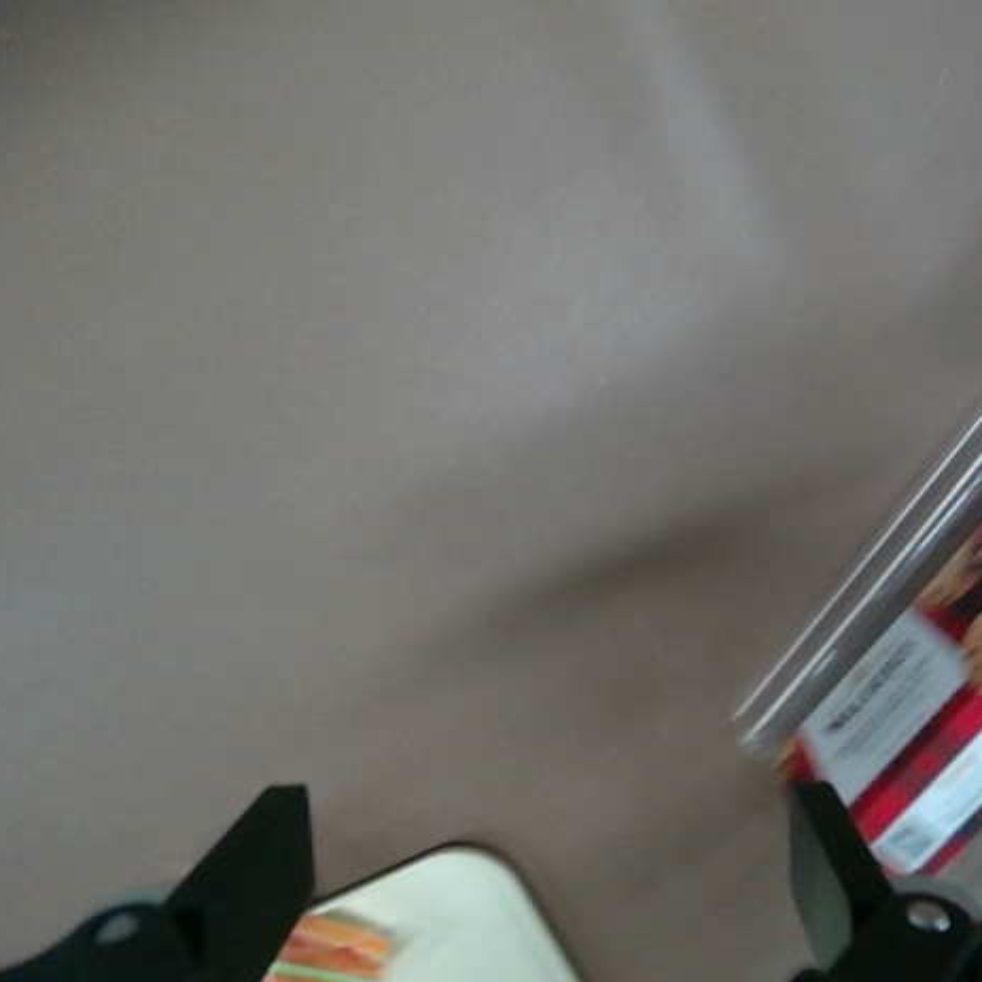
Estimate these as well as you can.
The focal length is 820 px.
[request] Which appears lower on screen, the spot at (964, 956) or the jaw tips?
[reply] The spot at (964, 956).
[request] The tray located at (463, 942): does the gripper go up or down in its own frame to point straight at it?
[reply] Down.
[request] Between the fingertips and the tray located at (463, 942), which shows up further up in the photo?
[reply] The fingertips.
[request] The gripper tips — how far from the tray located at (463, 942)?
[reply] 339 millimetres.
